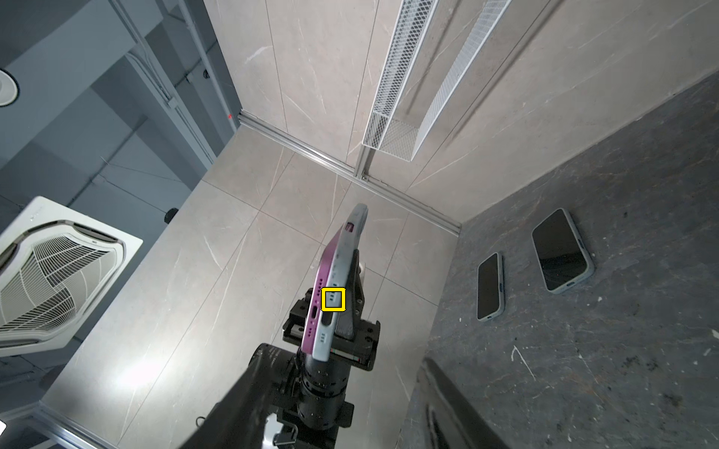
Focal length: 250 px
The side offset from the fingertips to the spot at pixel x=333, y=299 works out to 0.004 metres left.
